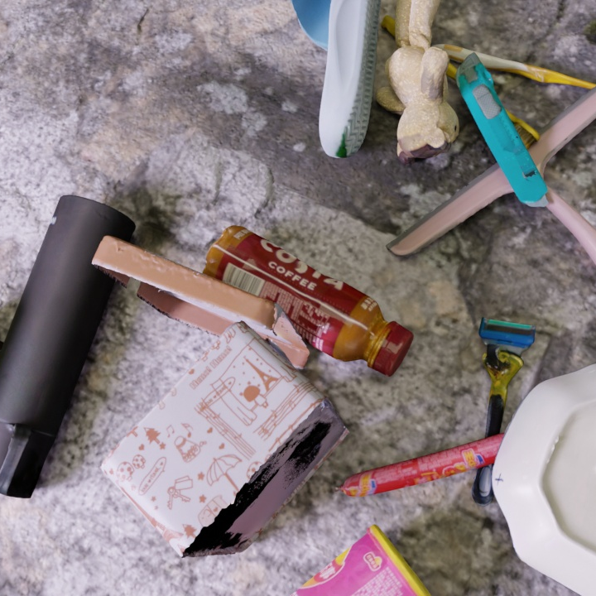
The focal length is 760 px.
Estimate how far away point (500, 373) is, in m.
0.573
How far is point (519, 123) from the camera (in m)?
0.659
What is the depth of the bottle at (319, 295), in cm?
61.1
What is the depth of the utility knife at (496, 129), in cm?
62.3
